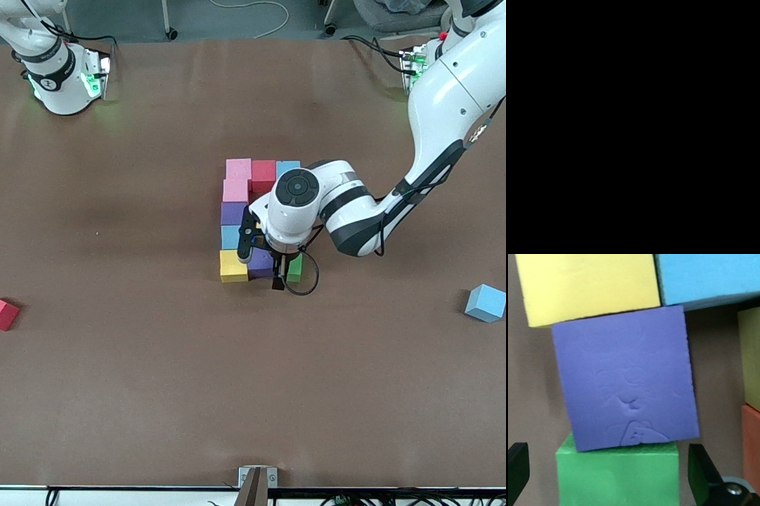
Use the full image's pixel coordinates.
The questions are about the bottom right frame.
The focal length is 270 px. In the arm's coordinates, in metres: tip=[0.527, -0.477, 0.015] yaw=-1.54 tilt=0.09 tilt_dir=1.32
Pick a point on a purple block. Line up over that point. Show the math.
Purple block: pixel (625, 378)
Where the gripper would land: (608, 459)
Error right in the image: about 0.015 m
Error up in the image: about 0.055 m
Image right, in the arm's axes = (cos(yaw), sin(yaw)) = (cos(-1.54), sin(-1.54)) = (0.031, -1.000)
Image up, in the arm's axes = (-sin(yaw), cos(yaw)) = (1.000, 0.031)
Move = error right * image right + error up * image up = 0.015 * (0.031, -1.000) + 0.055 * (1.000, 0.031) = (0.055, -0.013) m
New position = tip + move = (0.527, -0.477) + (0.055, -0.013) = (0.582, -0.490) m
Length of the move = sqrt(0.055^2 + (-0.013)^2) = 0.057 m
Lined up to begin with (within 0.02 m)? 0.057 >= 0.02, so no
